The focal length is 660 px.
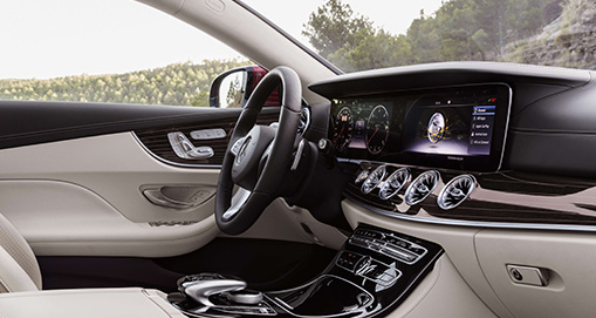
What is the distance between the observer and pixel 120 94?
232cm

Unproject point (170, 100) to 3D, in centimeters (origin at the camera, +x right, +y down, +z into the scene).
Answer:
(-45, -21, 234)

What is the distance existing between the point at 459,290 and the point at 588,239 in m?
0.33

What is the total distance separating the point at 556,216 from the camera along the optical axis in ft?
3.70

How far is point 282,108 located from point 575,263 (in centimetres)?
66

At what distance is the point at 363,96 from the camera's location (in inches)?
69.2

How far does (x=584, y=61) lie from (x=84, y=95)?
158cm

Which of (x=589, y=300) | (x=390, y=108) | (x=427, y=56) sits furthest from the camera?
(x=427, y=56)

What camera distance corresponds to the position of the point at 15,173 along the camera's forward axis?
2083 mm

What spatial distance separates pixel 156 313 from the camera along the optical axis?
1116 mm

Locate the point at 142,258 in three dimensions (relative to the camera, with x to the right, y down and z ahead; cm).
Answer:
(-51, 32, 213)

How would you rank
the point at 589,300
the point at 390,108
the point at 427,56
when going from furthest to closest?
the point at 427,56, the point at 390,108, the point at 589,300

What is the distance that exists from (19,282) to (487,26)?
1414 mm

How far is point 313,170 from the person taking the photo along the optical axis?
1702mm

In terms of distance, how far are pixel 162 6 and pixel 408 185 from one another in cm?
103

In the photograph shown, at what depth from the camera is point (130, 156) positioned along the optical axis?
2191 mm

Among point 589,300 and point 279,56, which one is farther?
point 279,56

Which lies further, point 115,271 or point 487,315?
point 115,271

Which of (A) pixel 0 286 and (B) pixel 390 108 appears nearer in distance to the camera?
(A) pixel 0 286

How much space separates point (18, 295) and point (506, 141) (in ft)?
3.12

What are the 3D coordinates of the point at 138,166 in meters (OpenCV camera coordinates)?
(-0.53, 0.02, 2.20)

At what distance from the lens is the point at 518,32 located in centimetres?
184

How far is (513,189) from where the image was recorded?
4.05ft
